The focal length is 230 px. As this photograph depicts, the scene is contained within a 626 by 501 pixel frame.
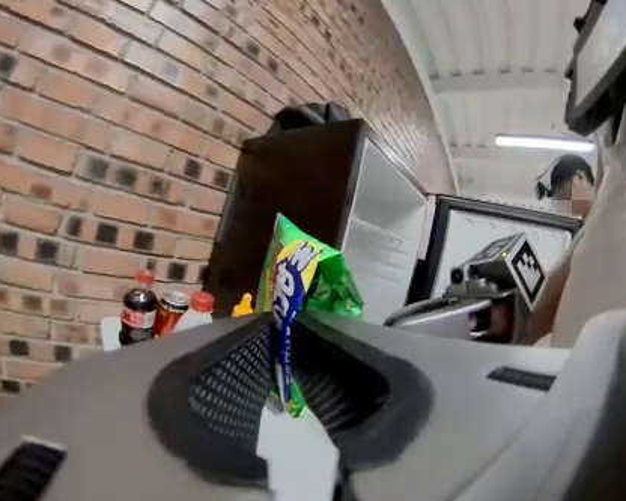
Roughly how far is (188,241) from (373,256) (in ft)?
1.657

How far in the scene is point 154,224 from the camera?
15.93 inches

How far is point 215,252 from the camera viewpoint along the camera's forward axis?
516 millimetres

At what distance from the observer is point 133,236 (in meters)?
0.378

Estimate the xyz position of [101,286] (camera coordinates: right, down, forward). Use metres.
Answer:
(-0.419, 0.098, 0.353)

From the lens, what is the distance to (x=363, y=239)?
703mm

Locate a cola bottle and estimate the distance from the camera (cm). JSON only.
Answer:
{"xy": [137, 315], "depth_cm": 30.6}

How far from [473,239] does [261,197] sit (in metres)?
0.526

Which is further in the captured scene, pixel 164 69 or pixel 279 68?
pixel 279 68

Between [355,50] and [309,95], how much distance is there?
447 millimetres

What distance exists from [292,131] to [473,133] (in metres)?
3.345

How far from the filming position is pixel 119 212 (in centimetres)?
34.3

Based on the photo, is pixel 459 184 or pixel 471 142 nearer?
pixel 471 142

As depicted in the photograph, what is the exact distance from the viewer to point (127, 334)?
1.009ft

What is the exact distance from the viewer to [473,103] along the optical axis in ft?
6.436

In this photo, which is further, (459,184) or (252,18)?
(459,184)

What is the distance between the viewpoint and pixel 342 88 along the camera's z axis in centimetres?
74.5

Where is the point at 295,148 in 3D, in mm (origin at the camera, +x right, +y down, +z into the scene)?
(-28, -187, 386)
